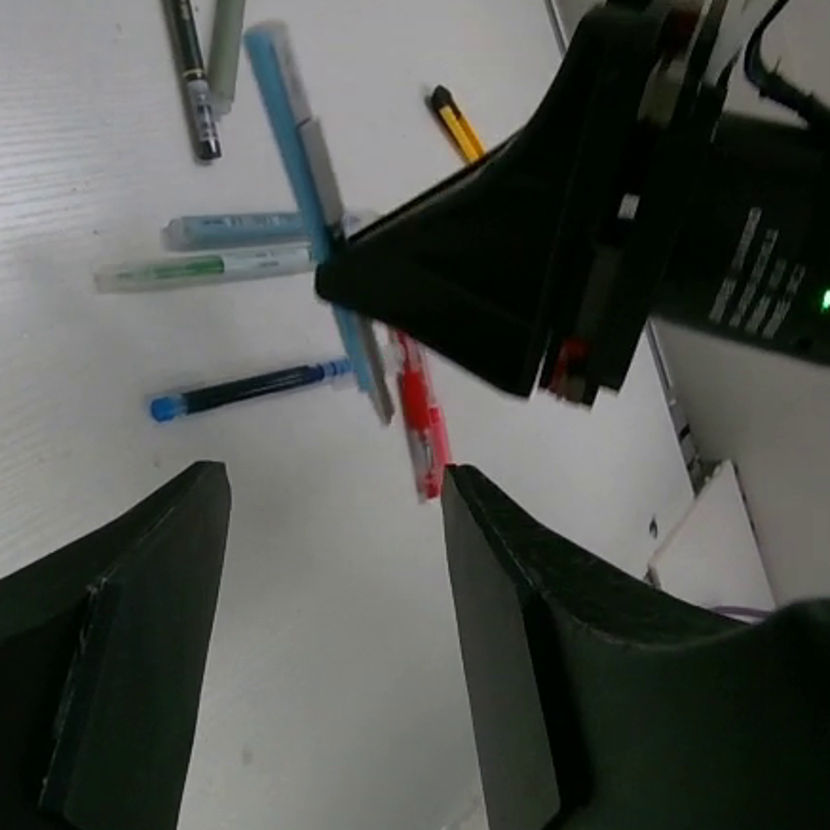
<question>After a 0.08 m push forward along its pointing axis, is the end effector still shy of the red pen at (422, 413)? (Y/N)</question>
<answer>Y</answer>
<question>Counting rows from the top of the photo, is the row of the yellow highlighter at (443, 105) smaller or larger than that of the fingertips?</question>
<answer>Smaller</answer>
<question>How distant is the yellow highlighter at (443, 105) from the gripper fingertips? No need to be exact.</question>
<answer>0.35 m</answer>
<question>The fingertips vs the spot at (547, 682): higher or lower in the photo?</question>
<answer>Higher</answer>
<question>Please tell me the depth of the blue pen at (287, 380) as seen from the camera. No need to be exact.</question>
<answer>0.33 m</answer>
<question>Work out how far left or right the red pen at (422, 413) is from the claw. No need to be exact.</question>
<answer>Right: 0.04 m</answer>
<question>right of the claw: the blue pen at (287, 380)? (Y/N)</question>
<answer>N</answer>
